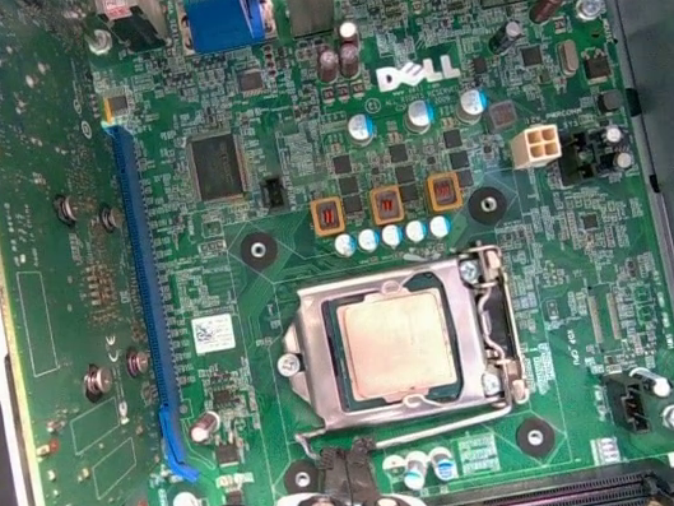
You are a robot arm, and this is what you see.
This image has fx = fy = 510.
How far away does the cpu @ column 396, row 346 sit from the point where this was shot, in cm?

About 15.6 cm.

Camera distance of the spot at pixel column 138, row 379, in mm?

About 138 mm.

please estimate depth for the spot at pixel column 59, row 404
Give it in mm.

About 99 mm.

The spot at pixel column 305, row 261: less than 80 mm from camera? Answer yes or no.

No.

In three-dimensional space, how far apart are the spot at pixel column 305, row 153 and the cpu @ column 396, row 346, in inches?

About 2.7 in.

